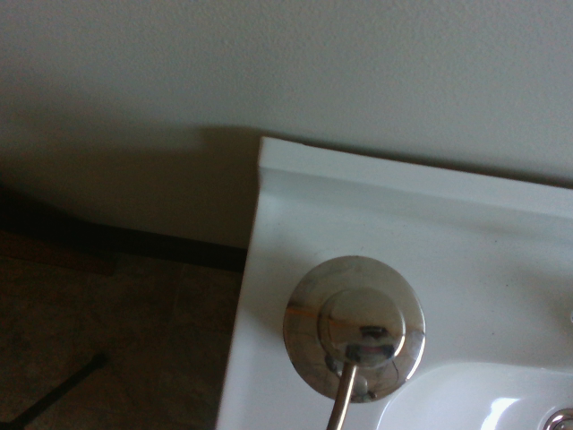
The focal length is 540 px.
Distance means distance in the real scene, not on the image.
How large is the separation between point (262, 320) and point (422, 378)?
0.115 m

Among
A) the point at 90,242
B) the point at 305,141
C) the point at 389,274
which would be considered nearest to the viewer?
the point at 389,274

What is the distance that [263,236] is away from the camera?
0.368 m

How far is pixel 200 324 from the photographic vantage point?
3.833ft

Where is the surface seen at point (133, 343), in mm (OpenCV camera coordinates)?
(-327, 285, 1163)

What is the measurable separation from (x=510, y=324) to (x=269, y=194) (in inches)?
7.28

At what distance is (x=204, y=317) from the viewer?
1.171 m

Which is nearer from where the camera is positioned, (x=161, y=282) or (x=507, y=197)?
(x=507, y=197)

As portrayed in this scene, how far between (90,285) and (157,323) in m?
0.167

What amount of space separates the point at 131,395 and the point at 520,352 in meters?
0.966

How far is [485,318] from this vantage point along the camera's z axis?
0.370 m

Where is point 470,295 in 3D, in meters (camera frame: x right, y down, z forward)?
(0.124, 0.058, 0.371)

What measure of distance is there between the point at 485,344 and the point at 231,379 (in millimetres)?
172

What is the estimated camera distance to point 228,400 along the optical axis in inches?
14.05

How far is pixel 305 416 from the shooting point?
35.7 cm

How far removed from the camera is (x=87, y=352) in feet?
3.814

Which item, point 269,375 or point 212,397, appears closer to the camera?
point 269,375

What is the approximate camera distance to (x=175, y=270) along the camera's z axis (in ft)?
3.885

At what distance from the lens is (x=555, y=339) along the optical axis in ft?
1.217

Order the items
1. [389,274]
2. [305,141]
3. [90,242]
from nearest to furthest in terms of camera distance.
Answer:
[389,274]
[305,141]
[90,242]

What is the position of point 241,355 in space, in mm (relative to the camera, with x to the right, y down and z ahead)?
(-30, 95, 356)

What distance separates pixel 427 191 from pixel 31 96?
260mm
